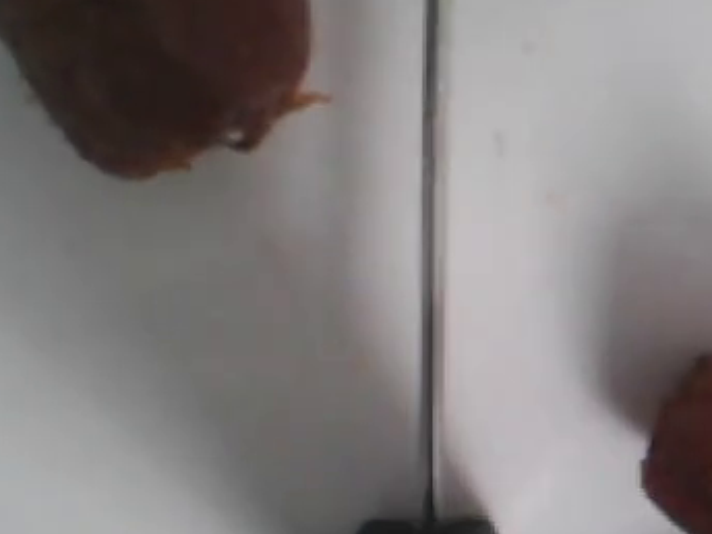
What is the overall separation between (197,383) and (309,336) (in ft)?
0.046

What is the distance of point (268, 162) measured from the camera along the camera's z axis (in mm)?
107

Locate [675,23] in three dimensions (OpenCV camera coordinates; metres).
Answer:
(0.031, -0.024, 0.100)

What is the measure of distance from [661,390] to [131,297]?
59 mm

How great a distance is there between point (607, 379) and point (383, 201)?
0.032m

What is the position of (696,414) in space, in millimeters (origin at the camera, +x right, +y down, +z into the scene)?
(33, 14, 97)

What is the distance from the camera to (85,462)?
0.388ft

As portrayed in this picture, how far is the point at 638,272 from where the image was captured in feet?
0.351

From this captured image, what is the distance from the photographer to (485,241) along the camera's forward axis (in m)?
0.107

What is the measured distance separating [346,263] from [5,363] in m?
0.040

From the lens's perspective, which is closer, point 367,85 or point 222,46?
point 222,46

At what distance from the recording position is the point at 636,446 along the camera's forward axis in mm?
113

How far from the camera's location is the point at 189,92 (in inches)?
3.34

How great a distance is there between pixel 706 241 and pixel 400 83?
36mm

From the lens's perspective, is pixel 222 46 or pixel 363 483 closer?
pixel 222 46

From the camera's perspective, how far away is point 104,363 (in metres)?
0.115

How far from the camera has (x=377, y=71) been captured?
103mm

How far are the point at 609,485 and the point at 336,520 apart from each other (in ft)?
0.104

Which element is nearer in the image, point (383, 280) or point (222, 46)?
point (222, 46)

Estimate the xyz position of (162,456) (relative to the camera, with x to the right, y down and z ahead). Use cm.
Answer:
(-2.2, 2.2, 11.7)

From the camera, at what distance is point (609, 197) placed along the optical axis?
0.345ft
